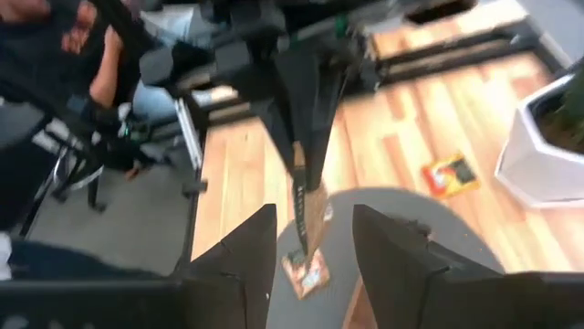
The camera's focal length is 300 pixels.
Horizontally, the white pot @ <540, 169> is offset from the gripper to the right.
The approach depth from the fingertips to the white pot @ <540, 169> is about 0.256 m.
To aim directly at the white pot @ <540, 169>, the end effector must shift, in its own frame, down.
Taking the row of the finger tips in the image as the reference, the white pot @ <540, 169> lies above it.
